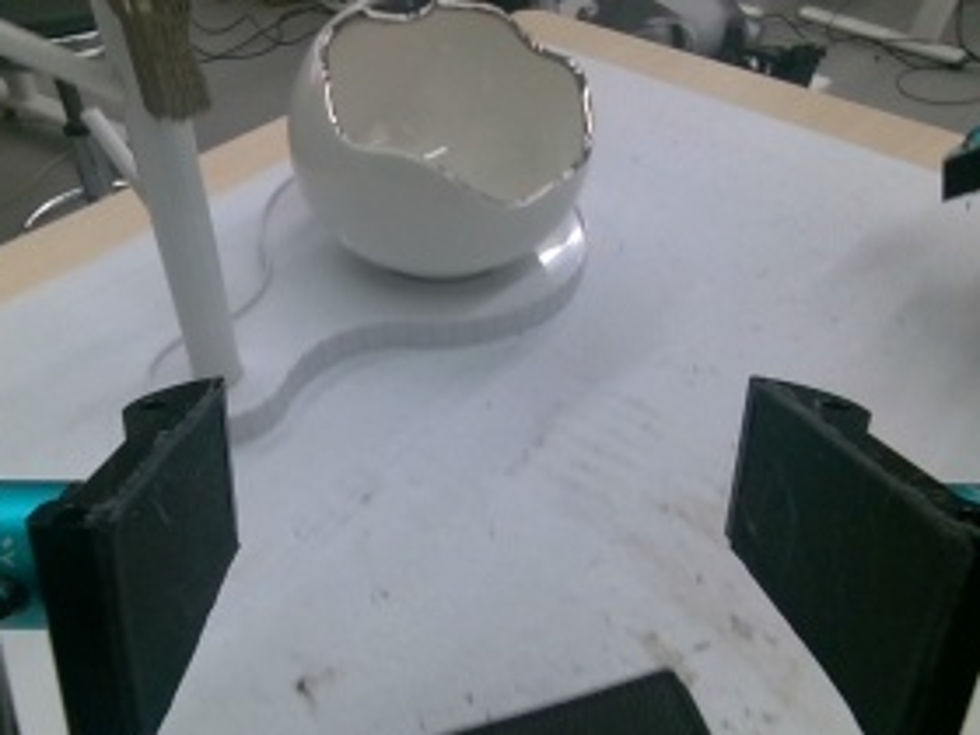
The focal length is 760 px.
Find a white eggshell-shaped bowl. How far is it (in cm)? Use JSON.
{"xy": [439, 113], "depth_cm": 37.8}
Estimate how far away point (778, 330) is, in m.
0.359
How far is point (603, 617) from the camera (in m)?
0.254
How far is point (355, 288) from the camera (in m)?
0.351
